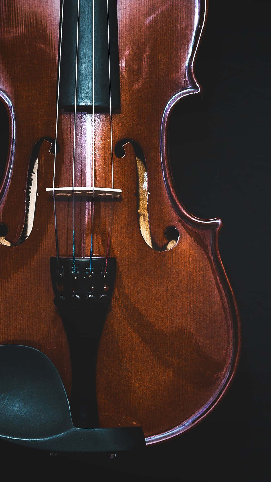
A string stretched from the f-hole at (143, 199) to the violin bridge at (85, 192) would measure 3cm.
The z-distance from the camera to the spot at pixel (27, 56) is 33cm.
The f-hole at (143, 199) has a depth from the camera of 32cm.
